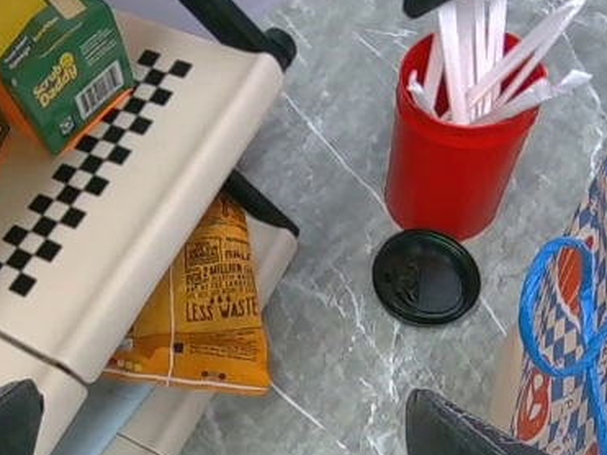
The distance separating the black lid at (427, 275) from the fingertips is 17.6 inches.
Along the camera's viewing axis, the bag at (198, 336) is 20.3 inches out.
Taken left-right from the claw, the bag at (198, 336) is located 1.3 inches left.
